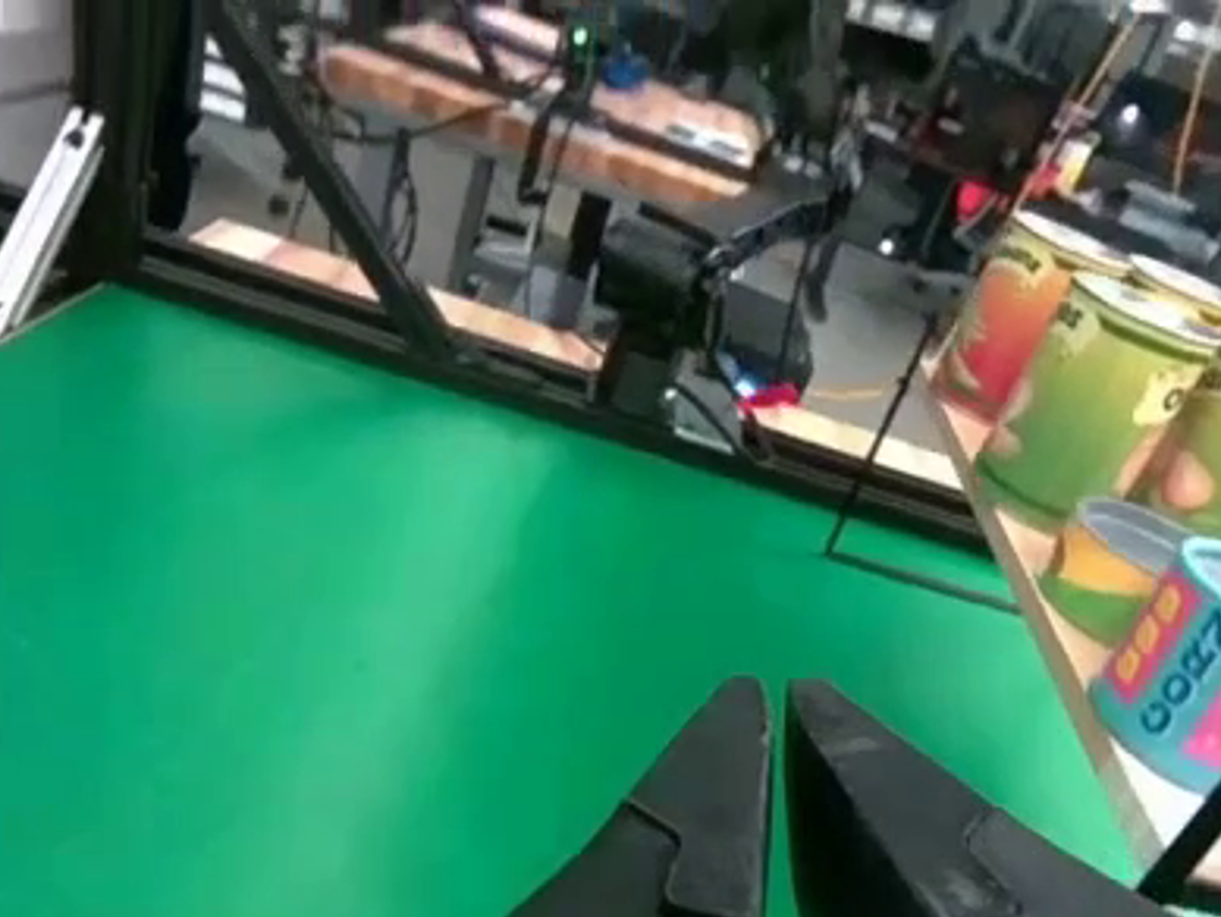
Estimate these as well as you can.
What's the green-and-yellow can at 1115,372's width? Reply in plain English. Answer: The green-and-yellow can at 1115,372 is roughly 5.9 centimetres across.
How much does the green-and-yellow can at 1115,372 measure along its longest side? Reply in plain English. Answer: The maximum extent of the green-and-yellow can at 1115,372 is roughly 10.0 centimetres.
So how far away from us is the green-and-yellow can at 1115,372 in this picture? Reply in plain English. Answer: The green-and-yellow can at 1115,372 lies at roughly 39.9 centimetres from the camera.
